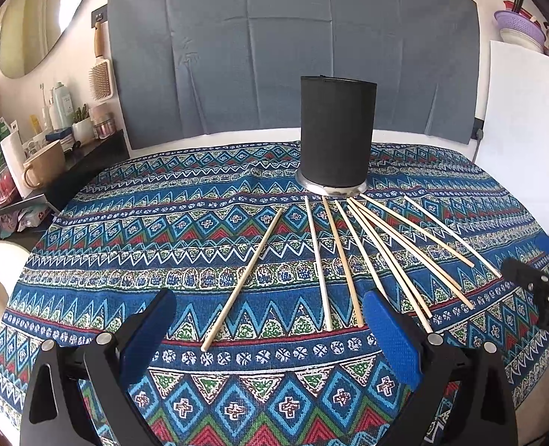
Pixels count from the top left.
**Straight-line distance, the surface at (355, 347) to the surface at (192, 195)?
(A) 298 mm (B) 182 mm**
A

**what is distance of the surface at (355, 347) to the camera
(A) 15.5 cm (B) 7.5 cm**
A

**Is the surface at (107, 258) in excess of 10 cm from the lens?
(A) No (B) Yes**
B

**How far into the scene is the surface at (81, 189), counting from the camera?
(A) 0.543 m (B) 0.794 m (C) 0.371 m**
C

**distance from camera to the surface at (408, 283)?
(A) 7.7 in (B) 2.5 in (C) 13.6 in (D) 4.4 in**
A

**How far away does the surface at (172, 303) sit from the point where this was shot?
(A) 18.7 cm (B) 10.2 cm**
B

